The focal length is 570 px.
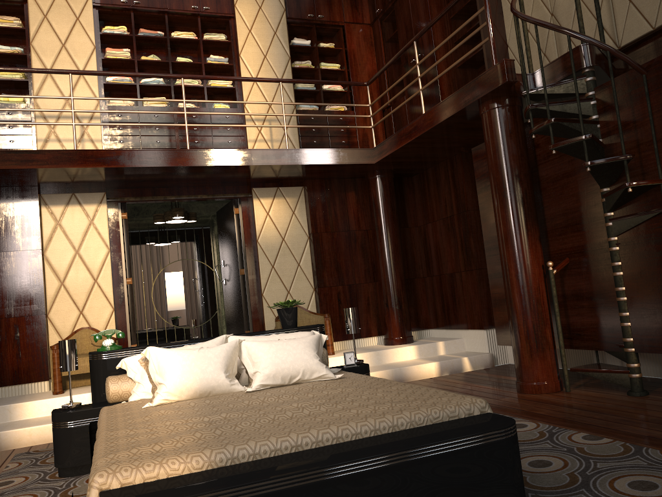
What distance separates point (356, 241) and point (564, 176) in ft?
9.12

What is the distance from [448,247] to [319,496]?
4807 mm

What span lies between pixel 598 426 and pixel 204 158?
3937mm

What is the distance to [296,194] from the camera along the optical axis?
6460mm

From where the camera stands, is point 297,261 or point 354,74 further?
point 354,74

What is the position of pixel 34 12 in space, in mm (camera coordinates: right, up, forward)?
(-2957, 2351, 5720)

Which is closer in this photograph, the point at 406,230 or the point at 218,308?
the point at 406,230

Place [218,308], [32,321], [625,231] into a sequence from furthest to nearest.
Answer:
[218,308] > [32,321] > [625,231]

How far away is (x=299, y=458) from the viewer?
1841 mm

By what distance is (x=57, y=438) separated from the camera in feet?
10.5

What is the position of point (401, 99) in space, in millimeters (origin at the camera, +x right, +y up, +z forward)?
(813, 1719, 6643)

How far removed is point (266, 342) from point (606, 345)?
7.80 feet

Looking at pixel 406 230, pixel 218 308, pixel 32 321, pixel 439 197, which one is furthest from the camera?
pixel 218 308

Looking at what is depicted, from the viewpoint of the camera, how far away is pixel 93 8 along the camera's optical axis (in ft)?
19.8

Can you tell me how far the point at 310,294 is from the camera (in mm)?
6374

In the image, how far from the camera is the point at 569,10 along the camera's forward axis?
478 cm

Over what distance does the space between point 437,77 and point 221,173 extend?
2.28 metres

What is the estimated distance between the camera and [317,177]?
640 cm

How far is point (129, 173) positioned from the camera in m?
5.35

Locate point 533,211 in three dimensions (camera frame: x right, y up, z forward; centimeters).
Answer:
(151, 27, 426)

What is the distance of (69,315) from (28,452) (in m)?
1.76

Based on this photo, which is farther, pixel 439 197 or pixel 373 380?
pixel 439 197

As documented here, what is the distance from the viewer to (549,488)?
87.6 inches
